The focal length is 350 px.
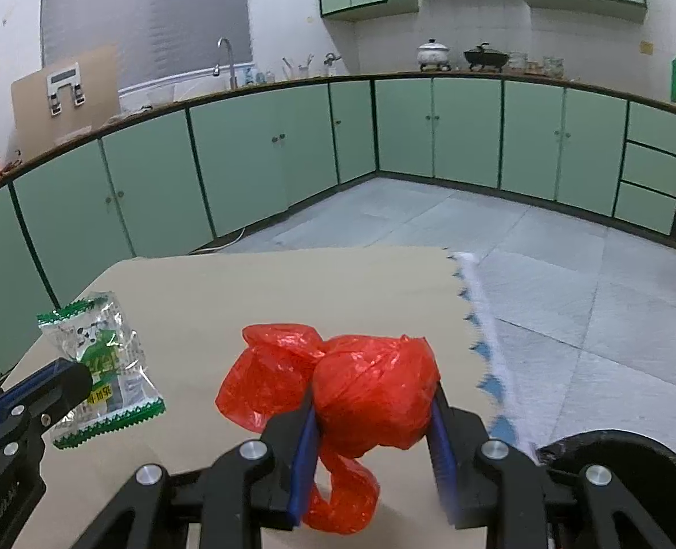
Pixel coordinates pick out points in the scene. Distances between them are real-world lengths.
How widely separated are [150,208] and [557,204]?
6.946 feet

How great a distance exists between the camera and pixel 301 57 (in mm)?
2286

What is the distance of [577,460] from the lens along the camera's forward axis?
337 mm

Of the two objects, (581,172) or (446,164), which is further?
(446,164)

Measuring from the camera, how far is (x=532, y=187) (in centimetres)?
177.1

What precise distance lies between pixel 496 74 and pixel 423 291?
6.264ft

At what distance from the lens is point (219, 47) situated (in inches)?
67.42

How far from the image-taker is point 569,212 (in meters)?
1.66

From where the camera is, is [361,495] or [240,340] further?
[240,340]

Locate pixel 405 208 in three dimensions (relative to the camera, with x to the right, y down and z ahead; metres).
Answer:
(0.373, -0.368, 1.909)

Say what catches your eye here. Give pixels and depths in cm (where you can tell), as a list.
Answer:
- bag [366,382]: 9.4 cm
- bin [659,474]

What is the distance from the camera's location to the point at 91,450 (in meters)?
0.20

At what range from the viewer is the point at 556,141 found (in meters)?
1.54

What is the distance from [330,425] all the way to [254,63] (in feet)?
8.30

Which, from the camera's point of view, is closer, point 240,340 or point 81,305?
point 81,305

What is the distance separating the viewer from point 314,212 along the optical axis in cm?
202.9

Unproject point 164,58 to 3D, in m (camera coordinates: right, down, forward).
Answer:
(-1.060, -1.286, 1.611)

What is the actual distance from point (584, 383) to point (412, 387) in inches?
37.10
